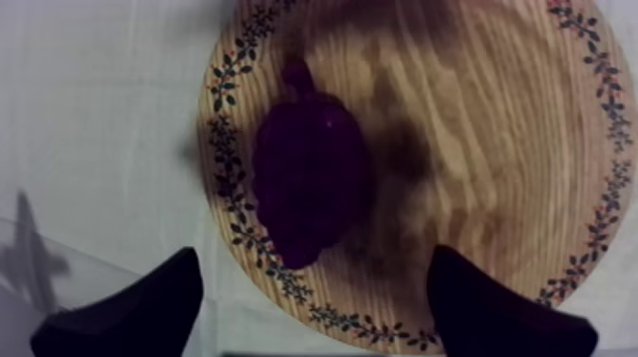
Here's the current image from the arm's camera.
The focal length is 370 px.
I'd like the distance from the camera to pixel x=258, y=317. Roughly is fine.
about 29 centimeters
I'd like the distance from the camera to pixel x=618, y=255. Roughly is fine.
about 22 centimeters
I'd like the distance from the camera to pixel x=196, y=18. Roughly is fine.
about 23 centimeters
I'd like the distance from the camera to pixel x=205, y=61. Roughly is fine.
about 24 centimeters
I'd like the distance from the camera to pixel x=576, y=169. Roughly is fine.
about 21 centimeters
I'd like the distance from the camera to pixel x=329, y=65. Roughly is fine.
about 22 centimeters
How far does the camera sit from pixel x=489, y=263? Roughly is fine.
about 24 centimeters
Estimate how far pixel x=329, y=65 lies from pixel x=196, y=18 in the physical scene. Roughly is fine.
about 10 centimeters
